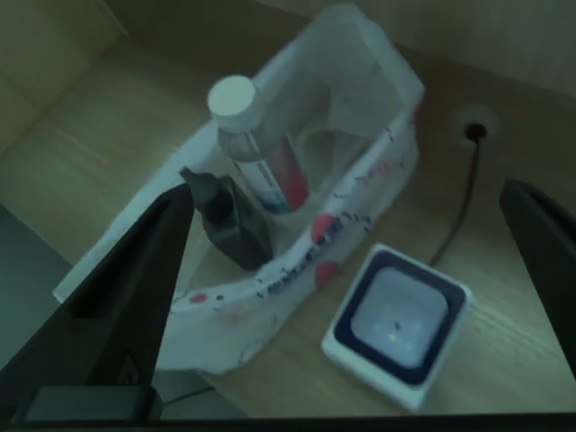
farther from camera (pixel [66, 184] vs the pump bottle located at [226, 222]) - pixel [66, 184]
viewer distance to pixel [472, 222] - 0.383 meters
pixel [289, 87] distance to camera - 0.380 meters
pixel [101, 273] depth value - 0.089 meters
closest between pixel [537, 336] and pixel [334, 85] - pixel [537, 336]
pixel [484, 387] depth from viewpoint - 0.315 meters
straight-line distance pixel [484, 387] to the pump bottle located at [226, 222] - 0.265 meters
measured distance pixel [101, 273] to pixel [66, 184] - 0.511 meters
